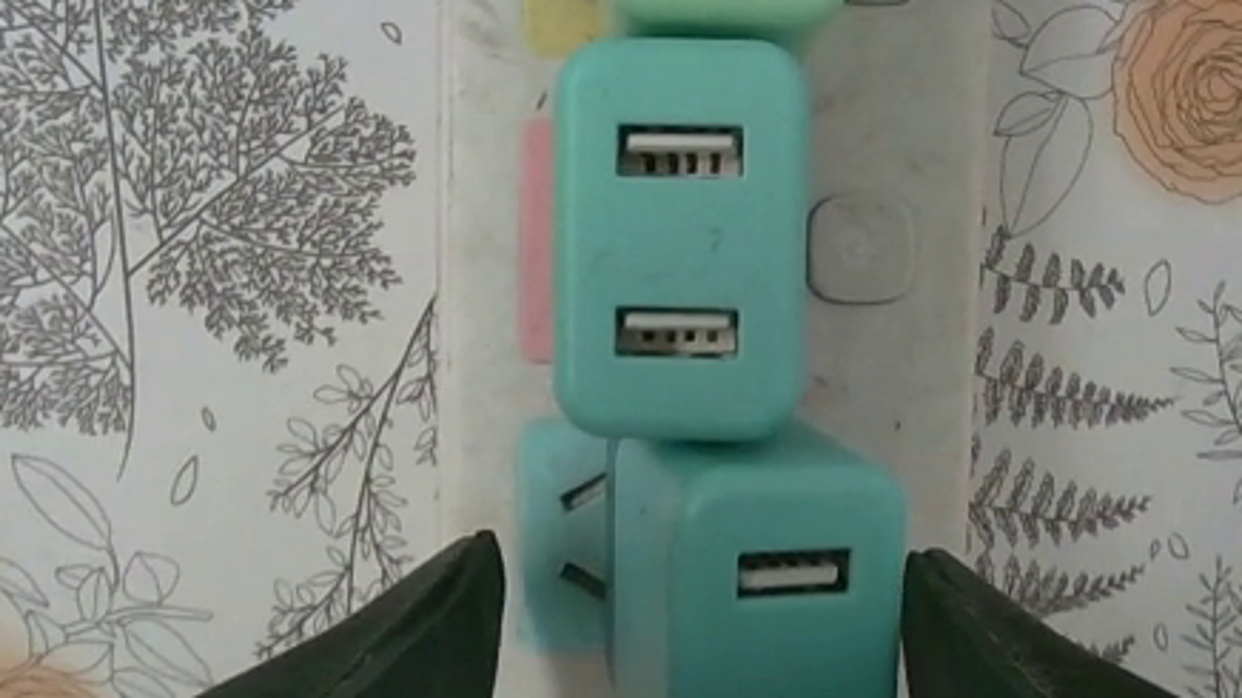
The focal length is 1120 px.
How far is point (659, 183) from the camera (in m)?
0.110
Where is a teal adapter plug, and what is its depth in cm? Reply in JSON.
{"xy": [679, 132], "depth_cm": 11.1}
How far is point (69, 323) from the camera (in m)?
0.183
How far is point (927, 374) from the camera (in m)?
0.163
